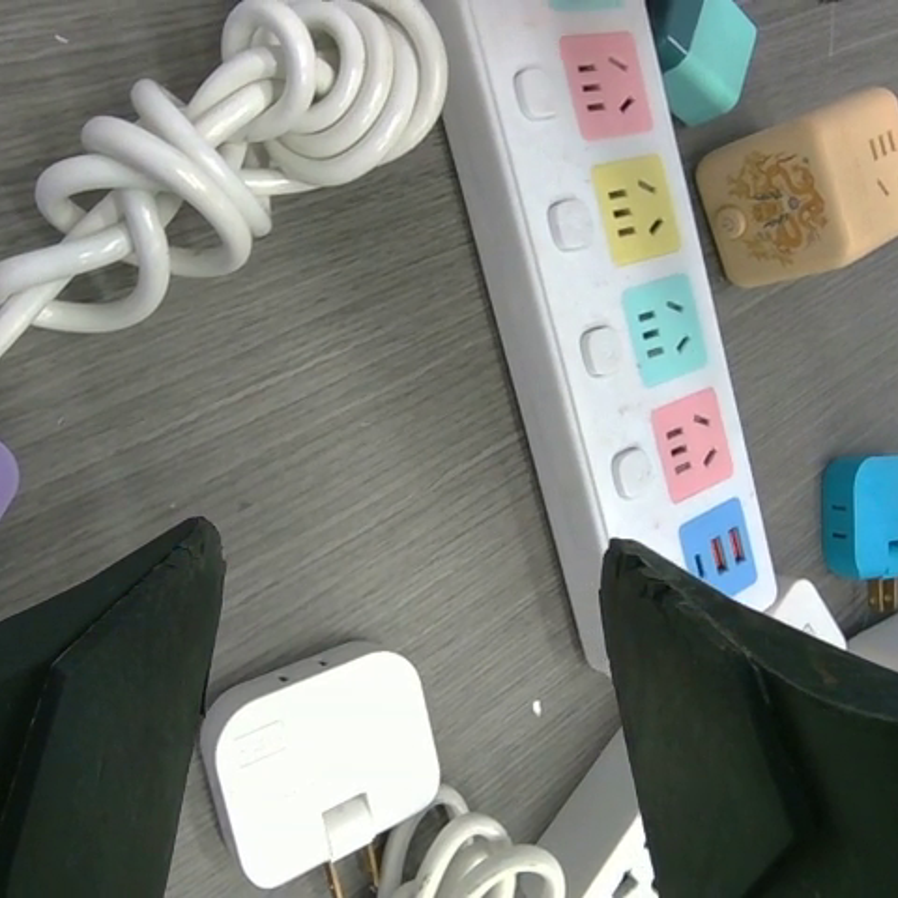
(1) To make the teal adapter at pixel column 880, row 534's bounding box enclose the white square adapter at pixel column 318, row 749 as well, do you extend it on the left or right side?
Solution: left
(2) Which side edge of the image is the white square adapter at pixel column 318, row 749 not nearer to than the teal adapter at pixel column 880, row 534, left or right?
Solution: right
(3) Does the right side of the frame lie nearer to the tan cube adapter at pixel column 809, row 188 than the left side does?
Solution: yes
